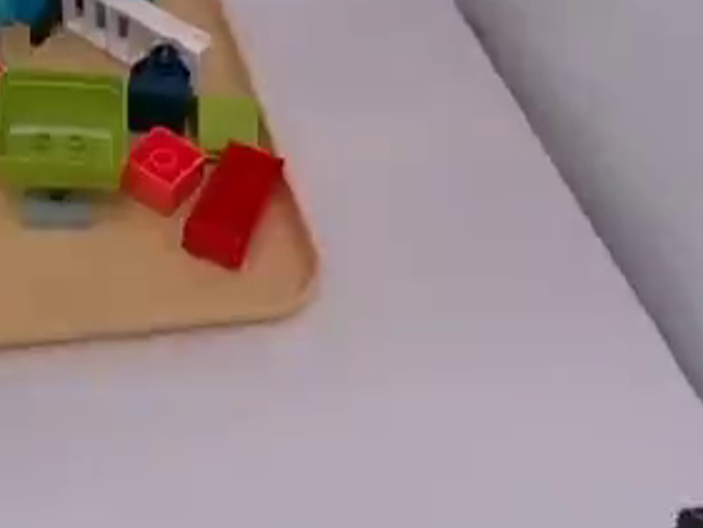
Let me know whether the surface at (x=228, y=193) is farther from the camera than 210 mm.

yes

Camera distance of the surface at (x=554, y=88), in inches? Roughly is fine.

about 25 in

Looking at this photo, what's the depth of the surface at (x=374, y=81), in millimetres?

about 606 mm

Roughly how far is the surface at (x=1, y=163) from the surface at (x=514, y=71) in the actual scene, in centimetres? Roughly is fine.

about 36 cm

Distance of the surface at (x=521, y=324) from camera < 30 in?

yes

